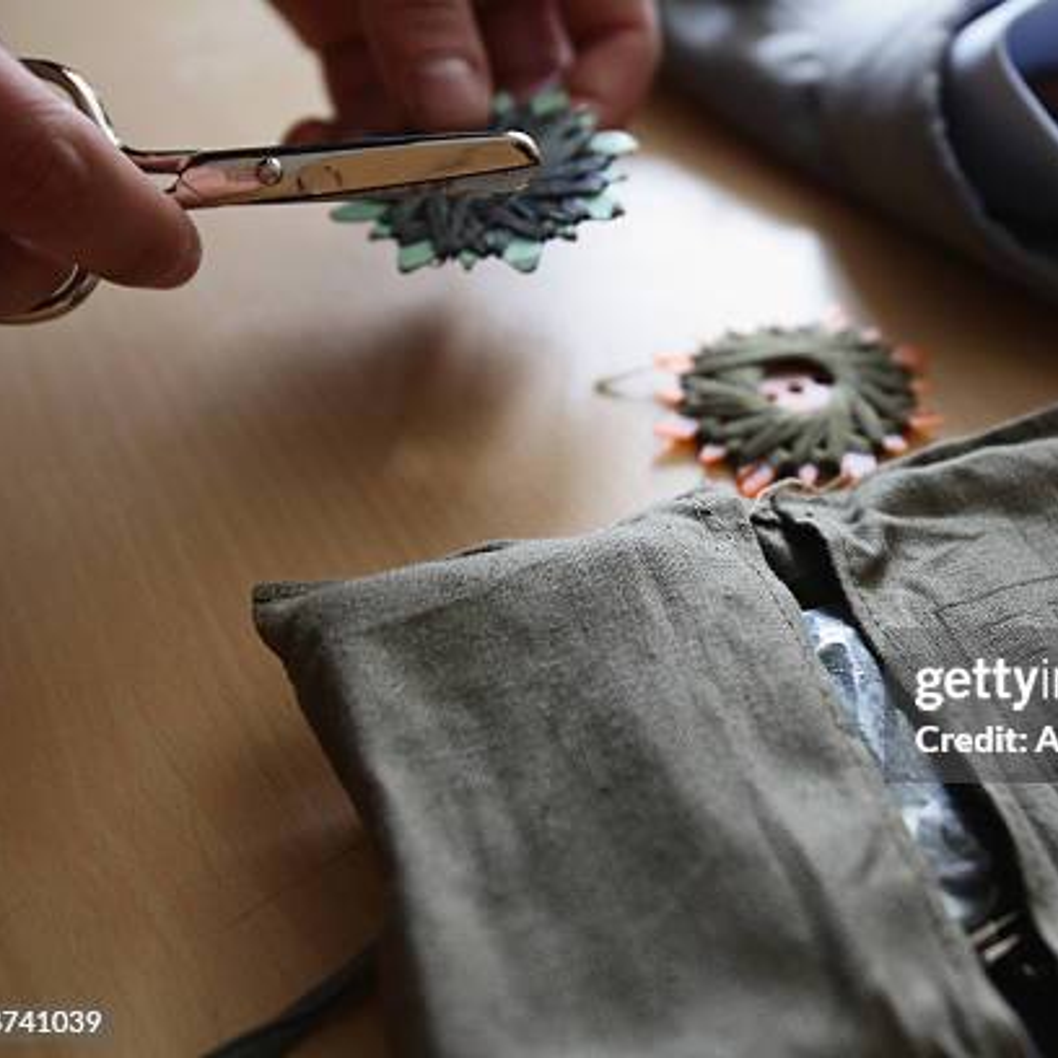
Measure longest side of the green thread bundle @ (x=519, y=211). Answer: About 5.0 cm.
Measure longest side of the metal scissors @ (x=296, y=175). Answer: About 9.3 cm.
